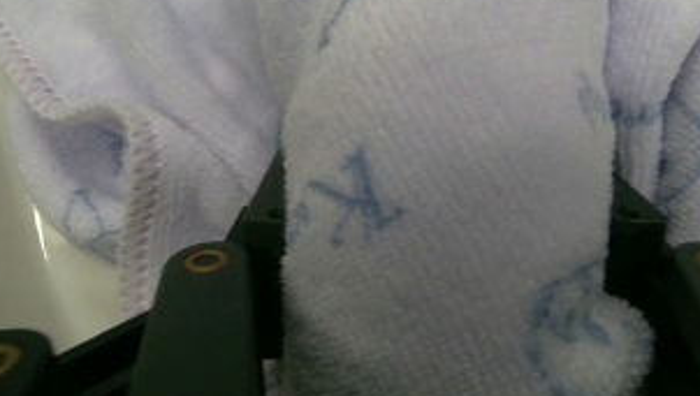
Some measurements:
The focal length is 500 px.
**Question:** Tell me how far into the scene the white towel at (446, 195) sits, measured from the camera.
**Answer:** 6.4 cm

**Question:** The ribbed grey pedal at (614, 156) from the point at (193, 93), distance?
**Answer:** not in the image

